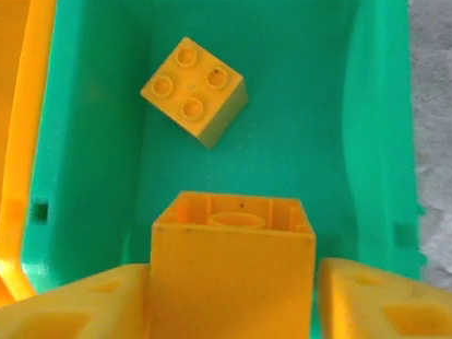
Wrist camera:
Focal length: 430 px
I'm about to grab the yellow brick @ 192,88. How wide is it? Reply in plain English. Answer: To grasp the yellow brick @ 192,88, the gripper must open about 0.042 m.
